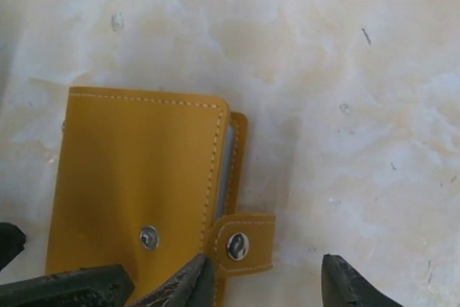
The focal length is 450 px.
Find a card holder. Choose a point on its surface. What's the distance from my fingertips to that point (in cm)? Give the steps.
Where the fingertips would meet: pixel (268, 262), depth ≈ 14.9 cm
Card holder: pixel (152, 149), depth ≈ 15.7 cm
Ahead = object depth - fingertip depth = 15.7 - 14.9 = 0.8 cm
Right of the fingertips ≈ -4.1 cm
Down from the fingertips ≈ -3.8 cm
Distance = √(ahead² + right² + down²) = √(0.8² + (-4.1)² + (-3.8)²) = 5.6 cm
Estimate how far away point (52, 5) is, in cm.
19.3
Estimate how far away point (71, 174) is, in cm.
17.2
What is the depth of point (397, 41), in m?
0.18
